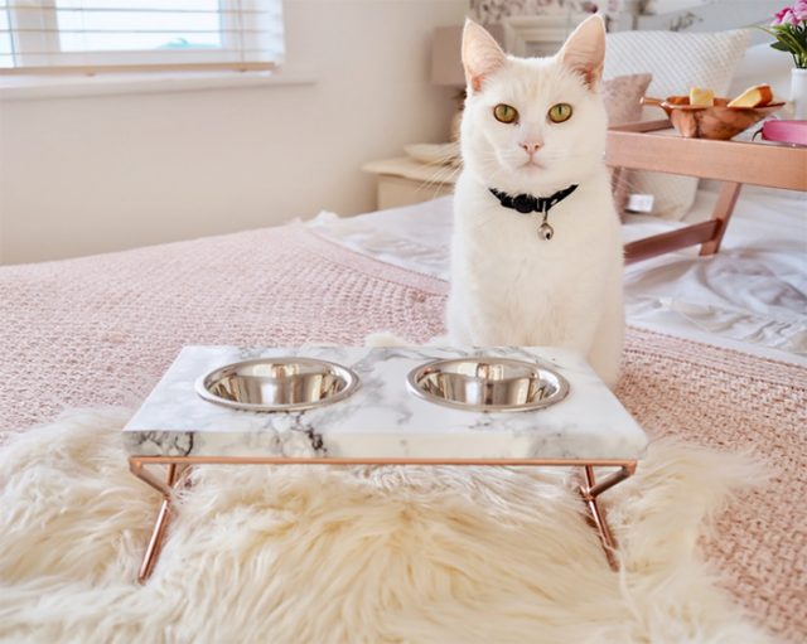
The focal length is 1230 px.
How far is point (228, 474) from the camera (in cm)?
92.5
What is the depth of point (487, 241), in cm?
106.4
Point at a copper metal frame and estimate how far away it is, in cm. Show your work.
Pixel: (185, 464)
Edges: (136, 475), (632, 471)
Apparent size = sqrt((632 - 136)**2 + (475 - 471)**2) = 496 px
Physical size ~ 35.9 cm
Distance from the camera = focal length * physical size / apparent size = 1230 * 35.9 / 496 = 89.0 cm
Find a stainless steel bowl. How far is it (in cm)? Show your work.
Pixel: (488, 385)
Edges: (407, 381), (568, 388)
Apparent size = sqrt((568 - 407)**2 + (388 - 381)**2) = 161 px
Physical size ~ 12.3 cm
Distance from the camera = focal length * physical size / apparent size = 1230 * 12.3 / 161 = 94.0 cm
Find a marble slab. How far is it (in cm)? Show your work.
Pixel: (385, 415)
Edges: (139, 411), (638, 426)
Apparent size = sqrt((638 - 139)**2 + (426 - 411)**2) = 499 px
Physical size ~ 34.2 cm
Distance from the camera = focal length * physical size / apparent size = 1230 * 34.2 / 499 = 84.3 cm
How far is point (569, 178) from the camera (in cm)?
103.5
